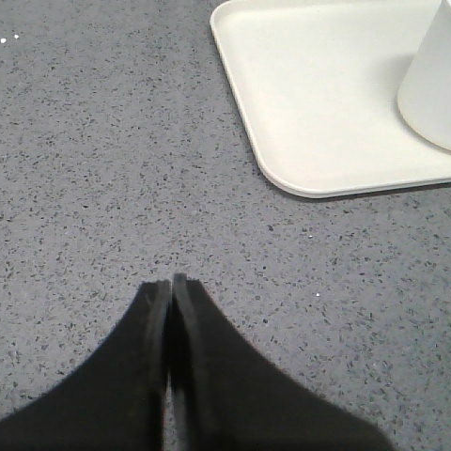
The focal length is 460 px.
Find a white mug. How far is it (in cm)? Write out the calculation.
Pixel: (433, 99)
Edges: (433, 19), (433, 142)
Size in pixels = 142 - 19 = 123 px
True size: about 8.0 cm
Distance from the camera = focal length * true size / size in pixels = 460 * 8.0 / 123 = 29.9 cm
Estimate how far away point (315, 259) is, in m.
0.269
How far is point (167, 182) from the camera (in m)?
0.302
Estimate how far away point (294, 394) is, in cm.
6.8
